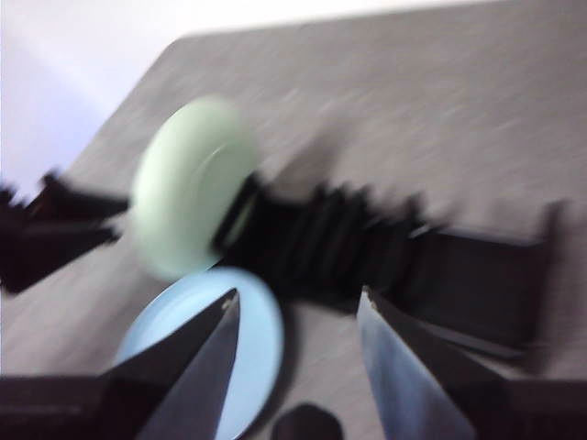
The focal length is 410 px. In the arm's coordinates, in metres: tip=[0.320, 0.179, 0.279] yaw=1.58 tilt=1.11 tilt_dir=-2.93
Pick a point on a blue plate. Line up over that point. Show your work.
Blue plate: at (256, 345)
Spot straight below the gripper: below the picture
Offset right in the picture ≈ -0.151 m
Offset up in the picture ≈ 0.117 m
Picture right, in the arm's axes = (cos(yaw), sin(yaw)) = (cos(1.58), sin(1.58)) = (-0.009, 1.000)
Picture up, in the arm's axes = (-sin(yaw), cos(yaw)) = (-1.000, -0.009)
Move = offset right × picture right + offset up × picture up = -0.151 × (-0.009, 1.000) + 0.117 × (-1.000, -0.009) = (-0.116, -0.152) m
Goal = tip + move = (0.320, 0.179) + (-0.116, -0.152) = (0.204, 0.027) m
Distance to move = √((-0.116)² + (-0.152)²) = 0.191 m
Lined up already (within 0.02 m)? 0.191 ≥ 0.02, so no
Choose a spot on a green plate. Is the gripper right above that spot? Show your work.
Green plate: at (190, 183)
Spot straight below the gripper: below the picture
Offset right in the picture ≈ -0.150 m
Offset up in the picture ≈ 0.207 m
Picture right, in the arm's axes = (cos(yaw), sin(yaw)) = (cos(1.58), sin(1.58)) = (-0.009, 1.000)
Picture up, in the arm's axes = (-sin(yaw), cos(yaw)) = (-1.000, -0.009)
Move = offset right × picture right + offset up × picture up = -0.150 × (-0.009, 1.000) + 0.207 × (-1.000, -0.009) = (-0.206, -0.152) m
Goal = tip + move = (0.320, 0.179) + (-0.206, -0.152) = (0.114, 0.027) m
Distance to move = √((-0.206)² + (-0.152)²) = 0.256 m
Lined up (within 0.02 m)? 0.256 ≥ 0.02, so no
